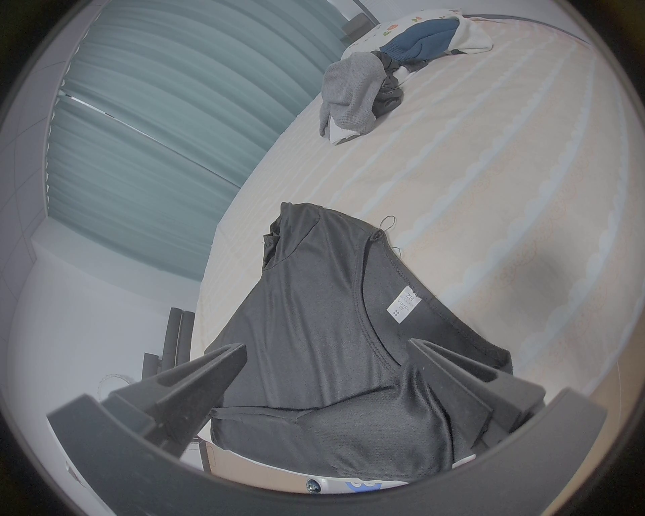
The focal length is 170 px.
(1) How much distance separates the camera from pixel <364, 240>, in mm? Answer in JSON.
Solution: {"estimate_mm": 203}
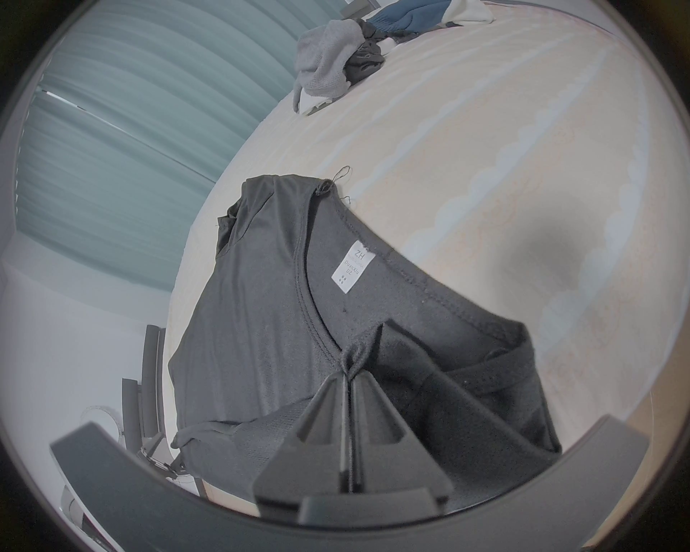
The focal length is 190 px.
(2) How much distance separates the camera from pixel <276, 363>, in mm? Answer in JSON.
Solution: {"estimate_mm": 138}
